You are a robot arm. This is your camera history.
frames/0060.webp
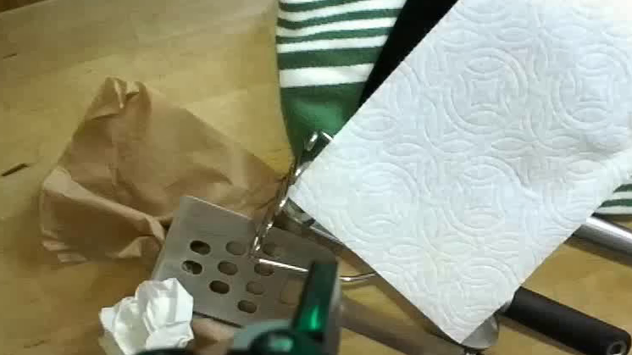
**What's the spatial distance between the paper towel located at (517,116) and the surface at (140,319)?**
approximately 30.6 cm

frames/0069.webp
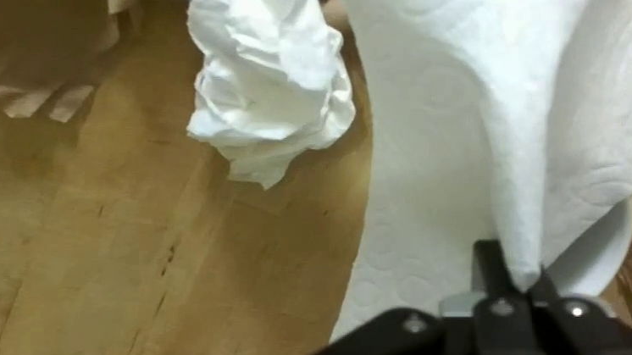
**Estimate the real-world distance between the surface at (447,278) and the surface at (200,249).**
approximately 15.9 cm

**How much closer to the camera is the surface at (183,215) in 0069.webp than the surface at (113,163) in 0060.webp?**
18.3 cm

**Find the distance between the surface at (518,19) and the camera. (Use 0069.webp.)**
approximately 13.9 cm

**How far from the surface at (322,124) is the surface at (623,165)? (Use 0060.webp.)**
approximately 21.8 cm

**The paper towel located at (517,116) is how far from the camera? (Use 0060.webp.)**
approximately 42.0 cm

